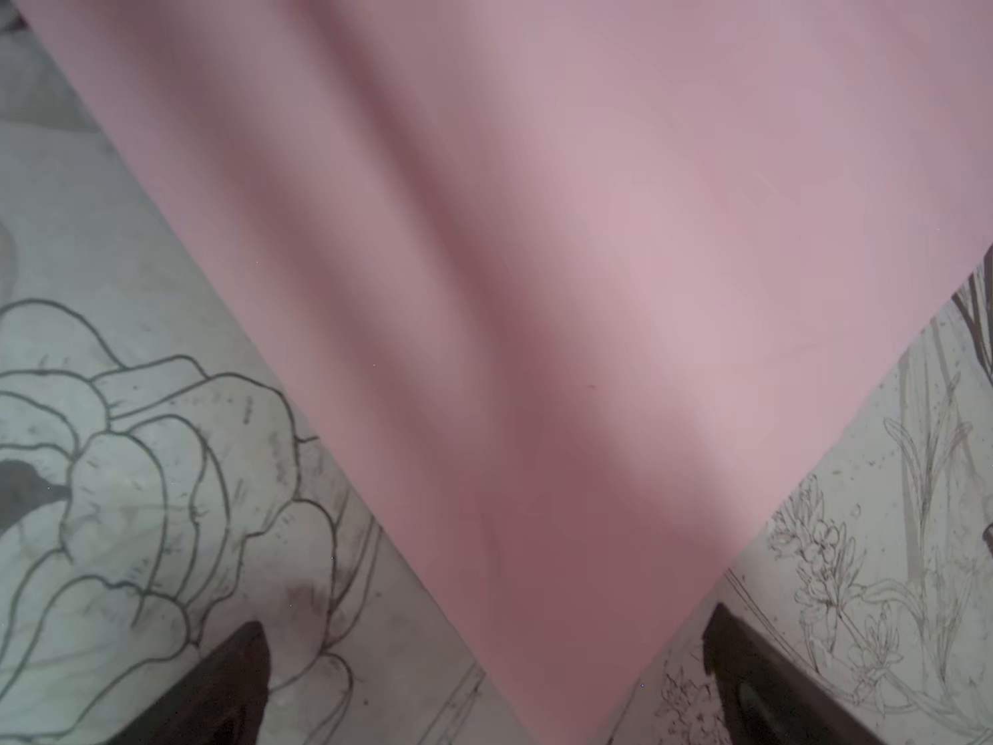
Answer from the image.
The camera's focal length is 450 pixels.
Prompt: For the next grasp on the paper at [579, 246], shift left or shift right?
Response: right

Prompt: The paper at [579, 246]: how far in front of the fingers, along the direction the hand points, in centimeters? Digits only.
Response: 7.9

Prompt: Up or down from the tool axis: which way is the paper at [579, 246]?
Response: up

